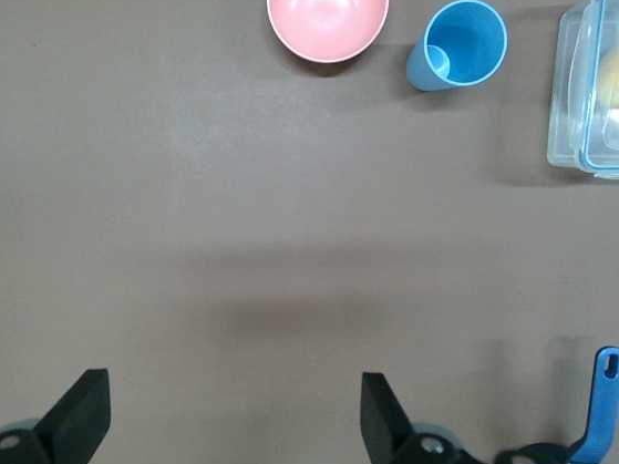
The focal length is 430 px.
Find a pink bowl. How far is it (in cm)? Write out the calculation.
Position in the image: (328, 4)
Edges: (267, 11), (387, 11)
Apparent size = 387 - 267 = 120 px
True size ≈ 13.4 cm
Depth = focal length * true size / apparent size = 430 * 13.4 / 120 = 48.0 cm
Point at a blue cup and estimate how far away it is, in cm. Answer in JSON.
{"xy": [461, 45], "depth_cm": 49.3}
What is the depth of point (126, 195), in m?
0.554
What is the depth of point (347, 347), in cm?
57.6
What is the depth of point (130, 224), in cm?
55.9
